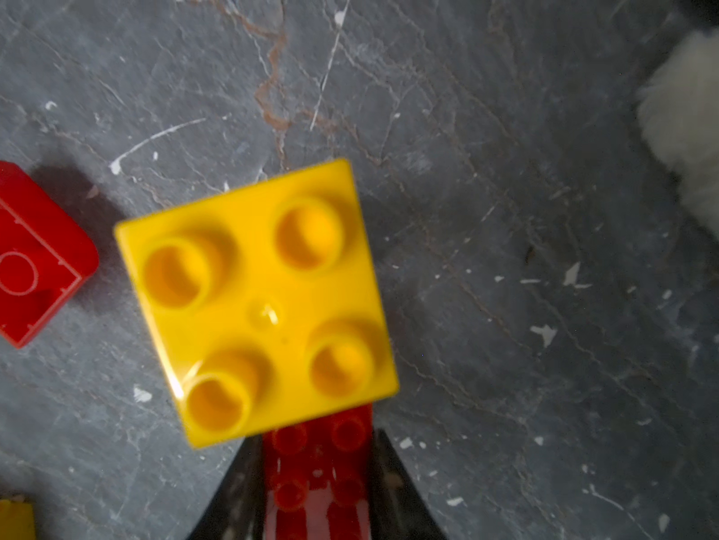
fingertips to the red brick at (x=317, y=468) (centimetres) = 1.4
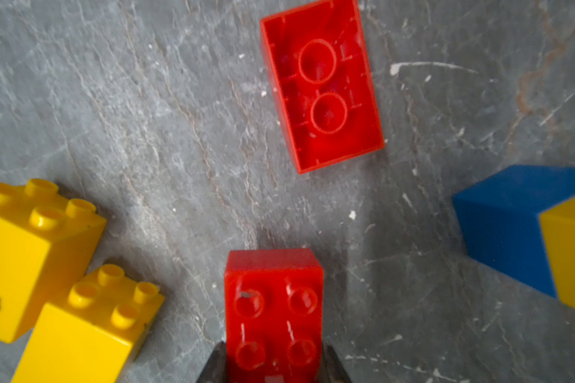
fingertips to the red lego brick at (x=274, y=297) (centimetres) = 3.0
